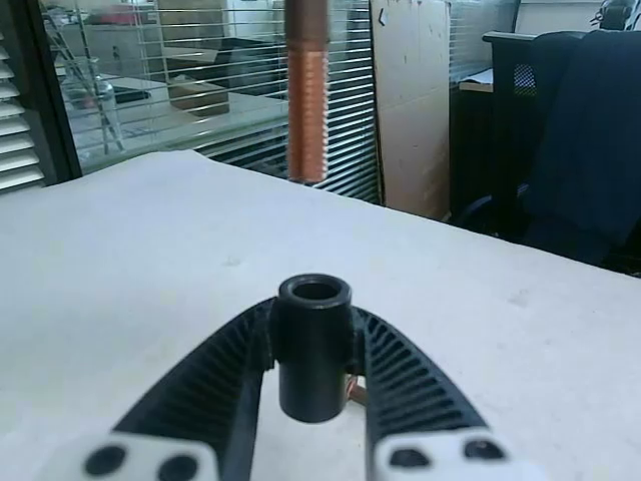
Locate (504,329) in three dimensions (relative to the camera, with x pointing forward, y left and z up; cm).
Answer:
(33.3, -12.8, -6.5)

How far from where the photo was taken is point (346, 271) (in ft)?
1.386

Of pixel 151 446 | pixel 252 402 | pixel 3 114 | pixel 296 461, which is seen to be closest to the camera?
pixel 151 446

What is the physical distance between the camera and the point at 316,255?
1.493 ft

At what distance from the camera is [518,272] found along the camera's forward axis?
1.336 feet

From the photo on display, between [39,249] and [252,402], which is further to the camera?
[39,249]

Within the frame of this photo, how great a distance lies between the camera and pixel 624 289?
1.237 feet

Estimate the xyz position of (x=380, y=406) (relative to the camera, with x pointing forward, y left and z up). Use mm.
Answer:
(90, -10, -33)

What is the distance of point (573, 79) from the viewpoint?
0.609 metres

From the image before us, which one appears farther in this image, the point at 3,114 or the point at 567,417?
the point at 3,114

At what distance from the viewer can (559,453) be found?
0.789 feet

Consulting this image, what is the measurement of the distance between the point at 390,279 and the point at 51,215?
438 mm

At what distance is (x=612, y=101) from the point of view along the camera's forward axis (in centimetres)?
58.2

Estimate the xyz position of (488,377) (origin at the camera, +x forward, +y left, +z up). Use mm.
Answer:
(291, -101, -87)

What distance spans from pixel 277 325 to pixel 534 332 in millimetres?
268

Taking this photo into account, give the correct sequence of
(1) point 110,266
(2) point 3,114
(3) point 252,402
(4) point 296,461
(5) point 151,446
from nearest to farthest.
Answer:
(5) point 151,446 → (3) point 252,402 → (4) point 296,461 → (1) point 110,266 → (2) point 3,114

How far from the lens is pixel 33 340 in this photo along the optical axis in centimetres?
34.6

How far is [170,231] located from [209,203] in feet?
0.291

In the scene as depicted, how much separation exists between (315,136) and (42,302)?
38.0cm

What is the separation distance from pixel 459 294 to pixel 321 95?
0.993 feet

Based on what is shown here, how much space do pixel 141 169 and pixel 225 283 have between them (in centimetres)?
41.3

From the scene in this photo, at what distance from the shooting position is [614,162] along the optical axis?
0.603 metres

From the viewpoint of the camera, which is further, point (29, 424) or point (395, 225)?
point (395, 225)
